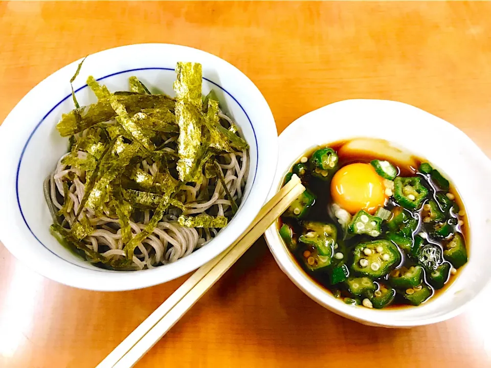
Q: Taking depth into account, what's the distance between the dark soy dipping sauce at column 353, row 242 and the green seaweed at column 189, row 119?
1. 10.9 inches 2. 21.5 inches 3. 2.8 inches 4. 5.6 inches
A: 4
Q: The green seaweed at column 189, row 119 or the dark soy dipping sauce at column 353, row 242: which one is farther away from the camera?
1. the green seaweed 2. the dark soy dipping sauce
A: 2
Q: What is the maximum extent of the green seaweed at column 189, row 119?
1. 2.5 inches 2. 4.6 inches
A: 1
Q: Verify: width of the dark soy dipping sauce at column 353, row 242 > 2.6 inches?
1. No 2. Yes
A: 2
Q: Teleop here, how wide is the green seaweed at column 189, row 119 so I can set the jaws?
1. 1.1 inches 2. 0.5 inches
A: 2
